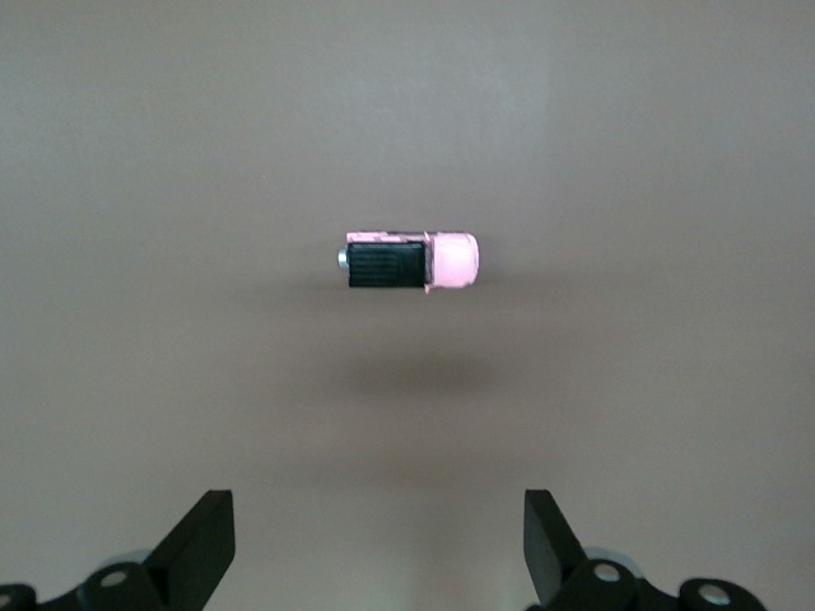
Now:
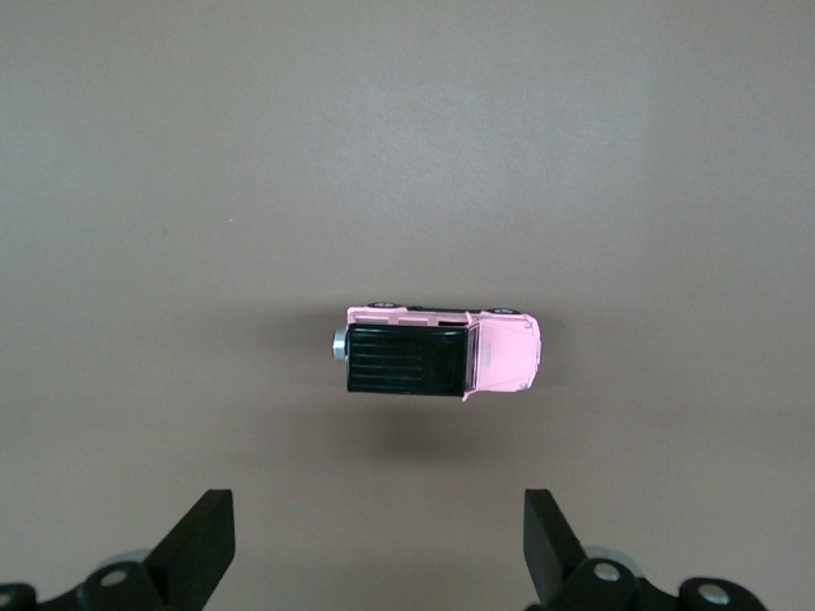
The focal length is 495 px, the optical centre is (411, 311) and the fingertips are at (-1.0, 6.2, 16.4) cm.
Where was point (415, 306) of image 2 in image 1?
[392, 231]
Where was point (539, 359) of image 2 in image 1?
[478, 264]
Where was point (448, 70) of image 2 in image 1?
[408, 63]
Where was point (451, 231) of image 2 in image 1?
[415, 178]
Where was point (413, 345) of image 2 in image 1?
[390, 255]
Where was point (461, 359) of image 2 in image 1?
[422, 262]
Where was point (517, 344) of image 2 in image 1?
[461, 253]
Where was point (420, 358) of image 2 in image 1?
[395, 263]
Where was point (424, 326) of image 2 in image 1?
[397, 243]
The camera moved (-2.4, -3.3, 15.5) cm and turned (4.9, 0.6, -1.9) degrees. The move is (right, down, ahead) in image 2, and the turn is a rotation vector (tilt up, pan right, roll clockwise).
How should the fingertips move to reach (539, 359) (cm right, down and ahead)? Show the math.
In image 1: (478, 264)
Lens distortion: small
Without the rotation = (478, 264) rotated by (-4.9, -0.6, 1.9) degrees = (473, 309)
Shift in x = 473 − 539 = -66 px
Pixels from centre = 473 − 411 = 62 px
Depth = (focal length × move right − pixels from centre × move ahead) ÷ shift = (495 × (-2.4) − 62 × 15.5) ÷ (-66) = (-1188 − 961) ÷ (-66) = -2149 ÷ (-66) = 32.6 cm
Right of the camera = (x − centre x) × depth ÷ focal length = (539 − 411) × 32.6 ÷ 495 = 8.4 cm
Down from the camera = (y − centre y) × depth ÷ focal length = (359 − 311) × 32.6 ÷ 495 = 3.2 cm
Offset = (right, down, depth) − fingertips = (8.4, 3.2, 32.6) − (-1.0, 6.2, 16.4) = (9.4, -3.0, 16.2) cm
Between the fingers? no
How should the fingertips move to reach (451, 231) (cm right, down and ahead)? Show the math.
In image 1: (415, 178)
Lens distortion: small
Without the rotation = (415, 178) rotated by (-4.9, -0.6, 1.9) degrees = (413, 223)
Shift in x = 413 − 451 = -38 px
Pixels from centre = 413 − 411 = 2 px
Depth = (focal length × move right − pixels from centre × move ahead) ÷ shift = (495 × (-2.4) − 2 × 15.5) ÷ (-38) = (-1188 − 31) ÷ (-38) = -1219 ÷ (-38) = 32.1 cm
Right of the camera = (x − centre x) × depth ÷ focal length = (451 − 411) × 32.1 ÷ 495 = 2.6 cm
Down from the camera = (y − centre y) × depth ÷ focal length = (231 − 311) × 32.1 ÷ 495 = -5.2 cm
Offset = (right, down, depth) − fingertips = (2.6, -5.2, 32.1) − (-1.0, 6.2, 16.4) = (3.6, -11.4, 15.7) cm
Between the fingers? no
